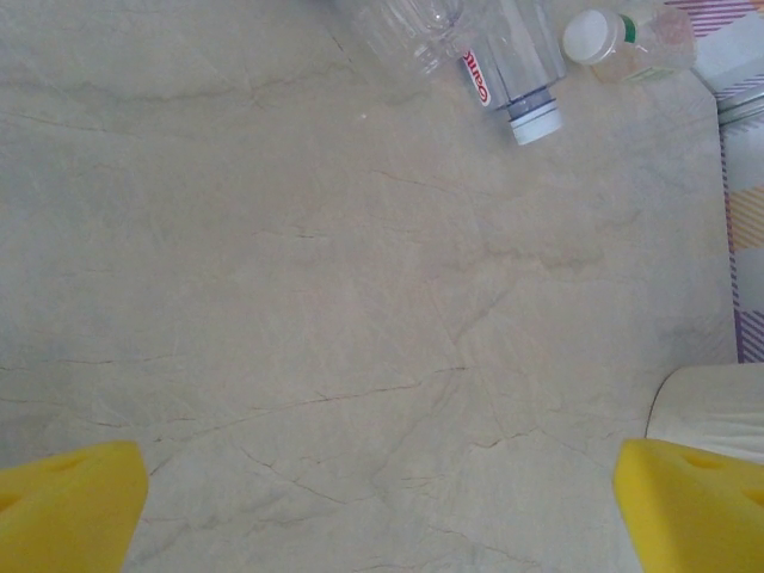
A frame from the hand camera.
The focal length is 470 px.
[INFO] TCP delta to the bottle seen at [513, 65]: right 3.4 inches, up 2.8 inches and forward 10.0 inches
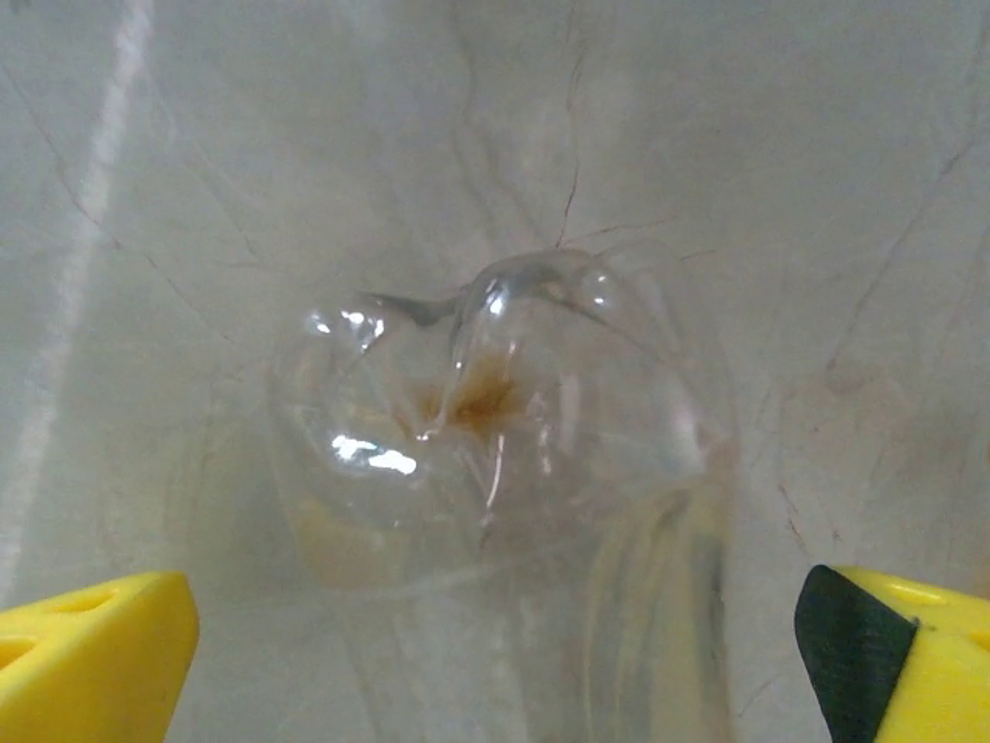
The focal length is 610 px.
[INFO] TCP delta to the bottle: right 0.1 inches, up 0.2 inches and forward 1.2 inches
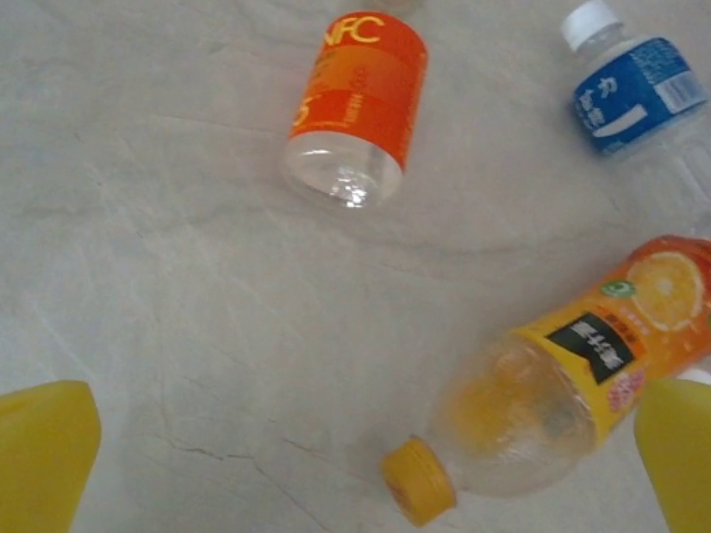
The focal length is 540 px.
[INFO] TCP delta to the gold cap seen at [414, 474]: right 0.8 inches, down 4.6 inches and forward 3.0 inches
